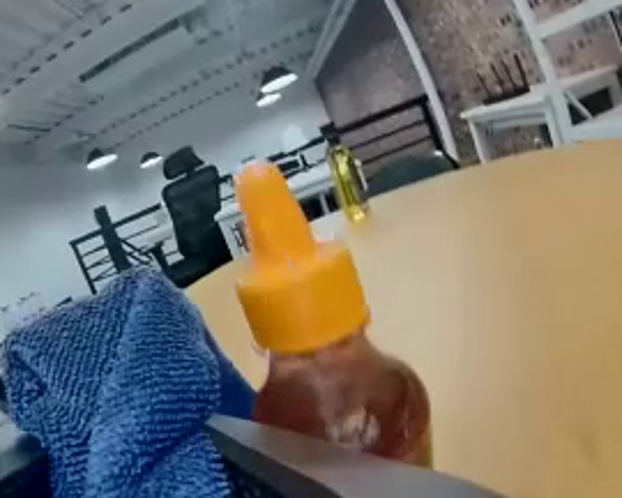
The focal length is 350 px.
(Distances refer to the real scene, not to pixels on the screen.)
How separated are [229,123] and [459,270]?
16.909 ft

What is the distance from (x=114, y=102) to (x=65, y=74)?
1.39 metres

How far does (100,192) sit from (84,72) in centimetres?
224.7

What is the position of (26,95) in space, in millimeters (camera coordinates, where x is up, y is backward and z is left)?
(1815, -2776, 2977)

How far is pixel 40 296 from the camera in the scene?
13.246ft

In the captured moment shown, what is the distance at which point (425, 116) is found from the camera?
11.852 feet

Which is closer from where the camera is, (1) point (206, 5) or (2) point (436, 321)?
(2) point (436, 321)

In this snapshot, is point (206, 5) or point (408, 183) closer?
point (408, 183)

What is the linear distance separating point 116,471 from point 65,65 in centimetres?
417.4

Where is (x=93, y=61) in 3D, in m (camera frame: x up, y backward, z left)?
(2.056, -2.888, 2.088)

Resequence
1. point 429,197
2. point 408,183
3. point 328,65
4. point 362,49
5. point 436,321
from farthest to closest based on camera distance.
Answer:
1. point 328,65
2. point 362,49
3. point 408,183
4. point 429,197
5. point 436,321

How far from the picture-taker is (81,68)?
2.88 metres

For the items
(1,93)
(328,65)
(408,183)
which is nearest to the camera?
(408,183)

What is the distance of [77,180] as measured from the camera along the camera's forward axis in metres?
4.59

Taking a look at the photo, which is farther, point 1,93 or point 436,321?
point 1,93

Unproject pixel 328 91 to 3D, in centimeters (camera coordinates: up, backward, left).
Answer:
(248.6, -564.5, -40.3)

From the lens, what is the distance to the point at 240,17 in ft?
12.89

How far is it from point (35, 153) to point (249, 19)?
394.0cm

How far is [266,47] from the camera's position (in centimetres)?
499.4

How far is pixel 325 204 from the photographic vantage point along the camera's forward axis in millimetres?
3627

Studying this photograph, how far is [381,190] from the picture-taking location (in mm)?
1114

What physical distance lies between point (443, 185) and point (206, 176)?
1799 millimetres

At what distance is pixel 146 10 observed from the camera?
2772 millimetres
